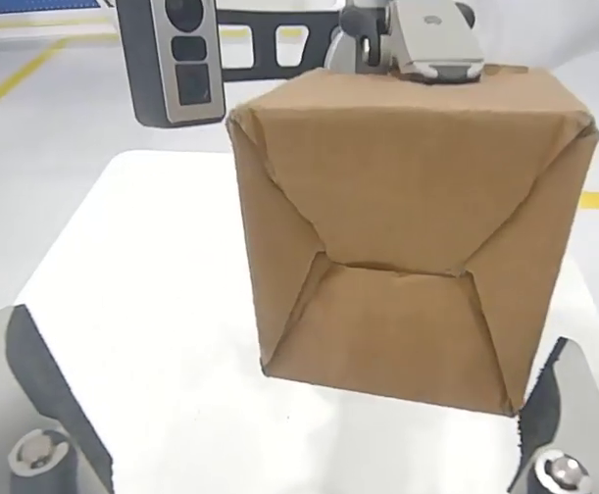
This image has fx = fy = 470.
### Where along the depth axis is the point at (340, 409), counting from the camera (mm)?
374

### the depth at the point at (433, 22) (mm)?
150

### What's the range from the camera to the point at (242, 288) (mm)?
485

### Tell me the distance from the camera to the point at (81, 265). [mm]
519

